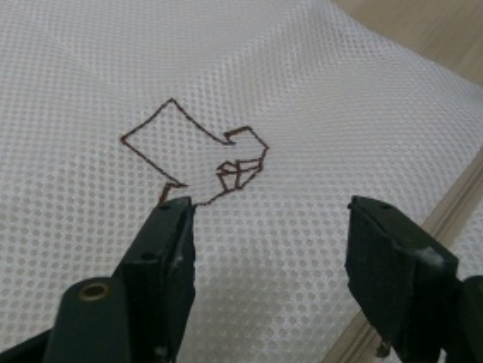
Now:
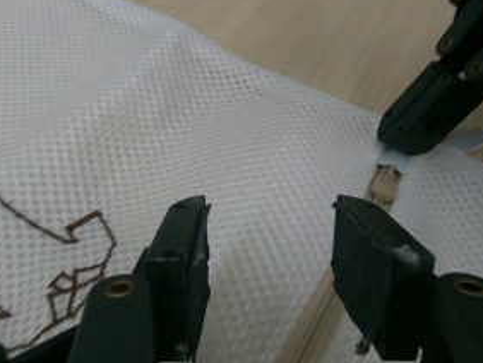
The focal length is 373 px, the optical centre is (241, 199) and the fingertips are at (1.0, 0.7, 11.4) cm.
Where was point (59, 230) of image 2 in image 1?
[218, 134]
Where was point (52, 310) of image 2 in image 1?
[222, 184]
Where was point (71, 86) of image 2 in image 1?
[226, 29]
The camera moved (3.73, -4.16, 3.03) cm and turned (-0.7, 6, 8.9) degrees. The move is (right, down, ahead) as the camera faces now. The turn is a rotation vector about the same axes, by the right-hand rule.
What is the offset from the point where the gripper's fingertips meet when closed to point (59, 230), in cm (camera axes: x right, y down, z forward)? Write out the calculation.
Match in image 1: (218, 134)
Lens distortion: small
With the camera's turn undone = (218, 134) rotated by (0.7, -6, -8.9) degrees = (168, 136)
Shift in x = 168 − 59 = 109 px
Pixels from centre = 168 − 241 = -73 px
Depth = (focal length × move right − pixels from centre × move ahead) ÷ shift = (373 × 3.73 − (-73) × 3.03) ÷ 109 = (1391.29 − (-221.19)) ÷ 109 = 1612.48 ÷ 109 = 14.8 cm
Right of the camera = (x − centre x) × depth ÷ focal length = (59 − 241) × 14.8 ÷ 373 = -7.2 cm
Down from the camera = (y − centre y) × depth ÷ focal length = (230 − 199) × 14.8 ÷ 373 = 1.2 cm
From the fingertips = (right, down, depth) − fingertips = (-7.2, 1.2, 14.8) − (1.0, 0.7, 11.4) = (-8.2, 0.5, 3.4) cm
Between the fingers? no
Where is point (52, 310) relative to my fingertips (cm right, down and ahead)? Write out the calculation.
Match in image 1: (222, 184)
Lens distortion: small
With the camera's turn undone = (222, 184) rotated by (0.7, -6, -8.9) degrees = (180, 185)
Shift in x = 180 − 52 = 128 px
Pixels from centre = 180 − 241 = -61 px
Depth = (focal length × move right − pixels from centre × move ahead) ÷ shift = (373 × 3.73 − (-61) × 3.03) ÷ 128 = (1391.29 − (-184.83)) ÷ 128 = 1576.12 ÷ 128 = 12.3 cm
Right of the camera = (x − centre x) × depth ÷ focal length = (52 − 241) × 12.3 ÷ 373 = -6.2 cm
Down from the camera = (y − centre y) × depth ÷ focal length = (310 − 199) × 12.3 ÷ 373 = 3.7 cm
From the fingertips = (right, down, depth) − fingertips = (-6.2, 3.7, 12.3) − (1.0, 0.7, 11.4) = (-7.2, 3.0, 0.9) cm
Between the fingers? no
